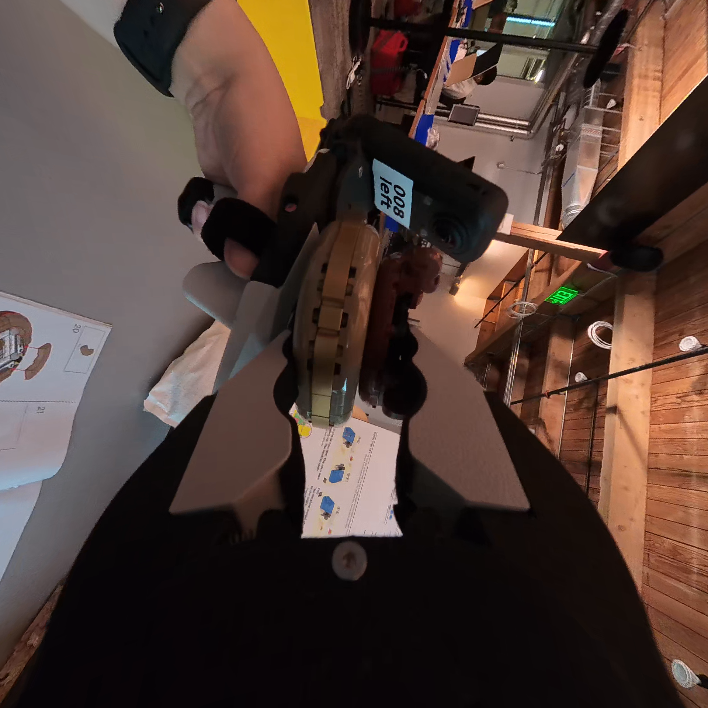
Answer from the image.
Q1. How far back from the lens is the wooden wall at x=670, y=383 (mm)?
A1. Approximately 2631 millimeters.

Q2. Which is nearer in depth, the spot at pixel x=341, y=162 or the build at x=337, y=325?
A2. Looks like the build at x=337, y=325.

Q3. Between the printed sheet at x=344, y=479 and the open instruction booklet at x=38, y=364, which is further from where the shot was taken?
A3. Probably the printed sheet.

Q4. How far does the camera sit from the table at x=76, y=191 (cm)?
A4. The table at x=76, y=191 sits about 29.7 centimeters away.

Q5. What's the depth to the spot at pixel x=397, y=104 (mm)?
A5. That's 3521 millimeters.

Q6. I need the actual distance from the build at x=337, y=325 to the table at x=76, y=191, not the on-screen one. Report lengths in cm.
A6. approx 36.7 centimeters

